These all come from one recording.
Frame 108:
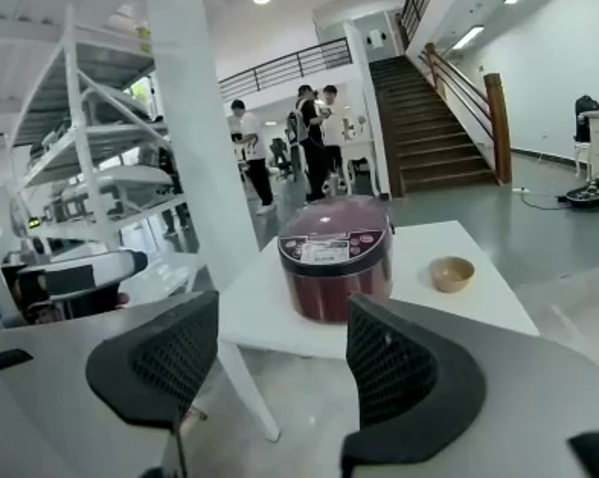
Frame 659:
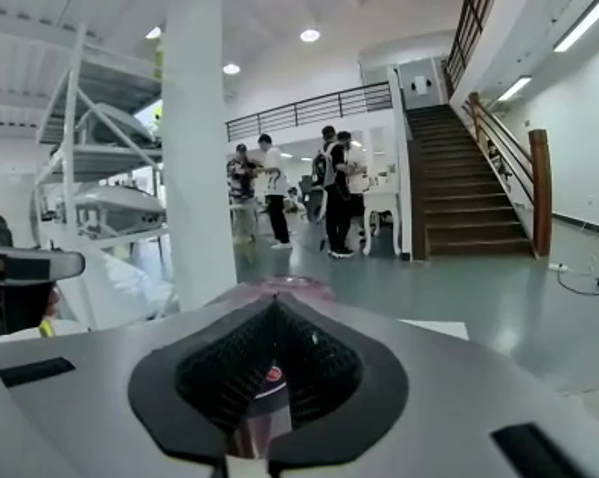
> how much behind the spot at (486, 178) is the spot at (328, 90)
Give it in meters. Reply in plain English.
Approximately 3.319 metres.
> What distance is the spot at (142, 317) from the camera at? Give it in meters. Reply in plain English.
Looks like 1.020 metres.
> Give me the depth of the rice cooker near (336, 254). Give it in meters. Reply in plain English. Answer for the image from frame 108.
I'd estimate 0.420 metres.
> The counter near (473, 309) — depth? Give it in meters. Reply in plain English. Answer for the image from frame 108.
About 0.472 metres from the camera.
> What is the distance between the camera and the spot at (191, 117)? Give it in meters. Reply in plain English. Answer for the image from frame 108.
Depth: 0.918 metres.
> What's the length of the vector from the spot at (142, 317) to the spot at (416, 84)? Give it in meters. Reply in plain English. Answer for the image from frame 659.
Roughly 8.110 metres.
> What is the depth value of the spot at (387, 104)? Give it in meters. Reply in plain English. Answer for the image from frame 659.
Around 5.770 metres.
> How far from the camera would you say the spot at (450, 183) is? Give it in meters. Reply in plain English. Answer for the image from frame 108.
Close to 2.602 metres.
